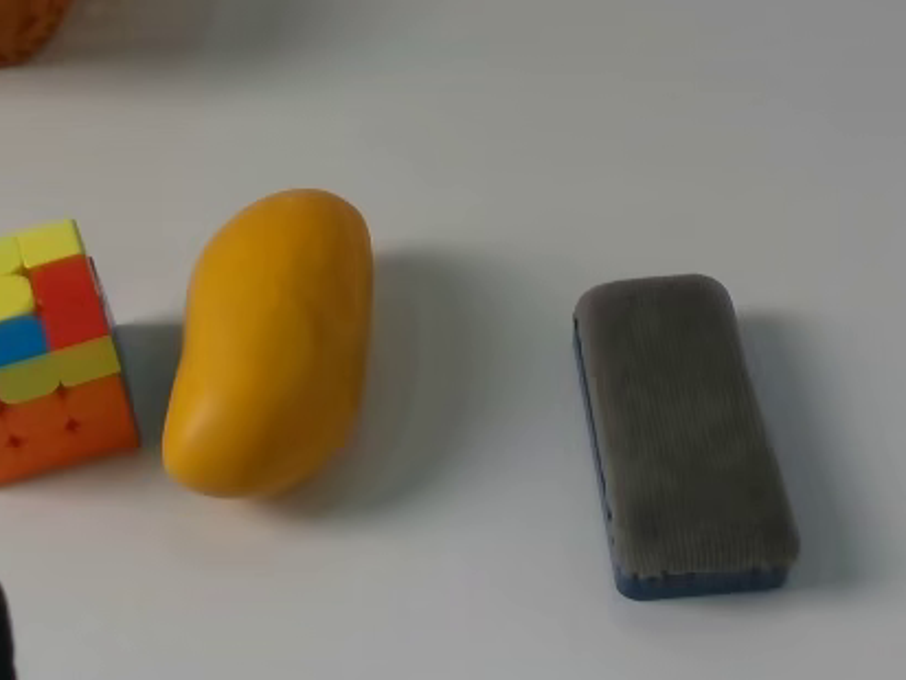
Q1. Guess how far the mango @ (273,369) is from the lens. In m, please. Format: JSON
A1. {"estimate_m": 0.397}

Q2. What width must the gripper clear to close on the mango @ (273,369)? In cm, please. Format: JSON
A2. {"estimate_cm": 5.8}

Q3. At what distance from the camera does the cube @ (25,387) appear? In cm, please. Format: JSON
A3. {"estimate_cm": 40.1}

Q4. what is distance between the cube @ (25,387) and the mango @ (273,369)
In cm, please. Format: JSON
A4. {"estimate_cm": 7.5}

